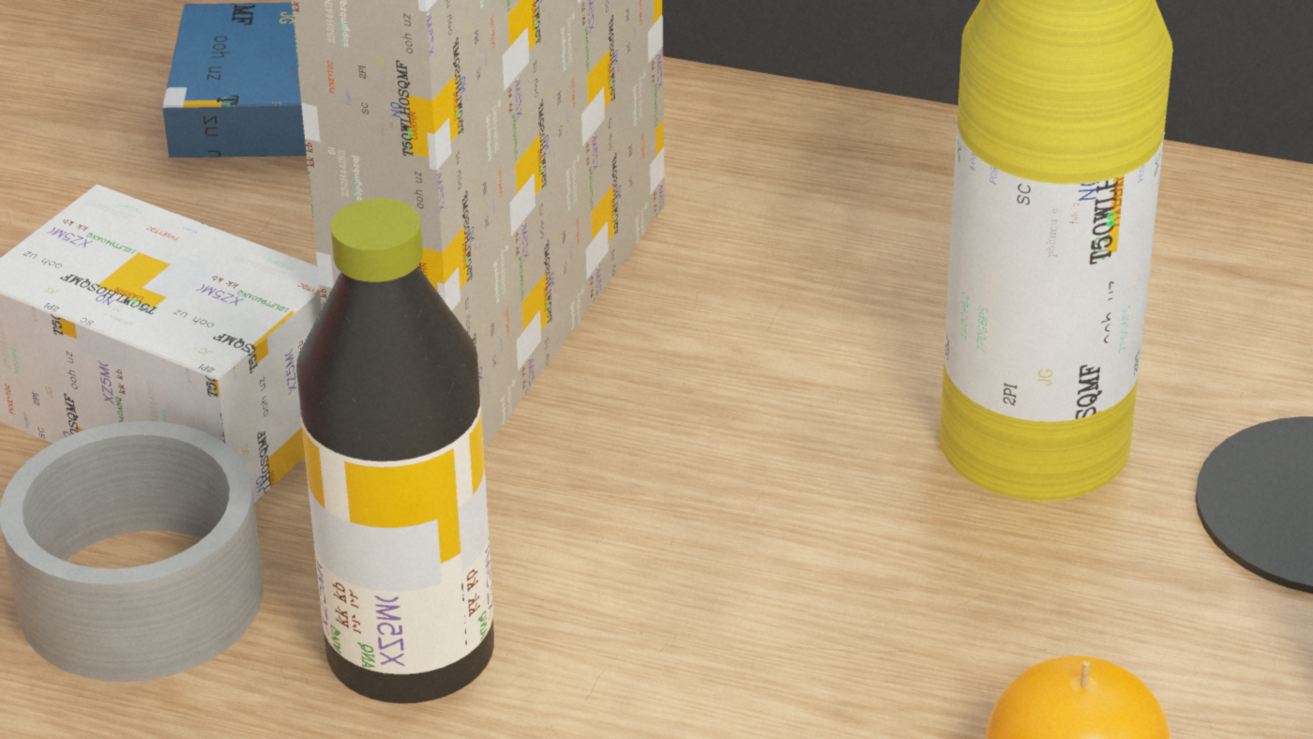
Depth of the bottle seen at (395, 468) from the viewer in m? 1.07 metres.
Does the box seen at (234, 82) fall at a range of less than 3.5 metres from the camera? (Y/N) Y.
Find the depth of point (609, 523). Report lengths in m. 1.21 metres.
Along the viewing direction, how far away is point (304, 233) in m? 1.37 metres.
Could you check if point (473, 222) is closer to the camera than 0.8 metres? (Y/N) N.
